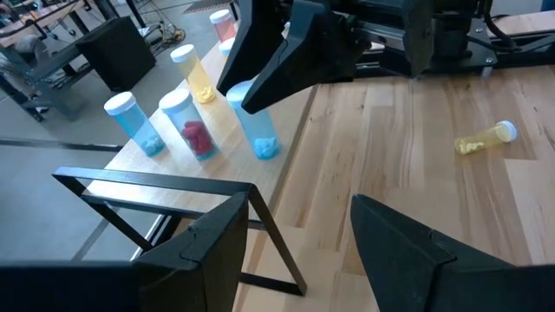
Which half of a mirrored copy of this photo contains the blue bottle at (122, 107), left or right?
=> right
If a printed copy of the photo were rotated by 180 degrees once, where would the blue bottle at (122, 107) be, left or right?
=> right
